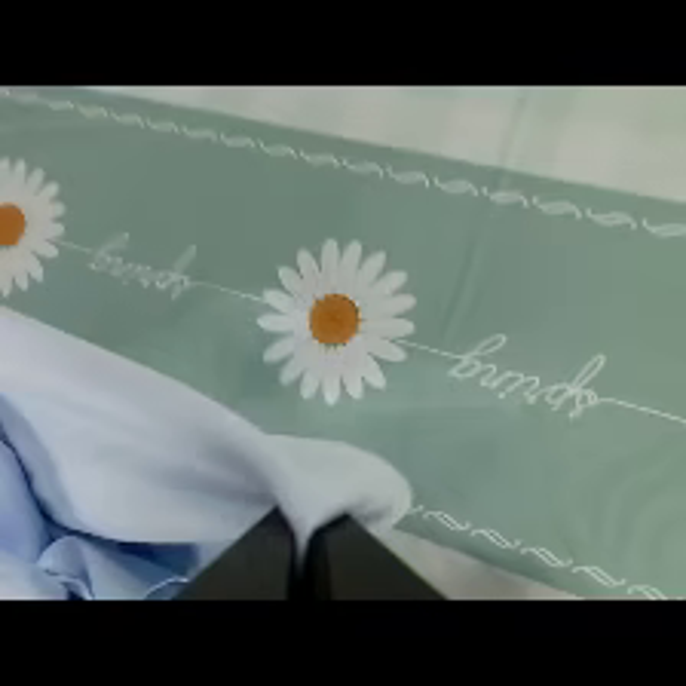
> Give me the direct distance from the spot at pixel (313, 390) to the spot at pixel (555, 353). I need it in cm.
16.8 centimeters
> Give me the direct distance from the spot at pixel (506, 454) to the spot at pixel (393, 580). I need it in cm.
36.1 centimeters
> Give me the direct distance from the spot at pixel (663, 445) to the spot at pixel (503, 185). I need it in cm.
20.0 centimeters
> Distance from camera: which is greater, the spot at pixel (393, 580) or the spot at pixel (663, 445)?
The spot at pixel (663, 445)
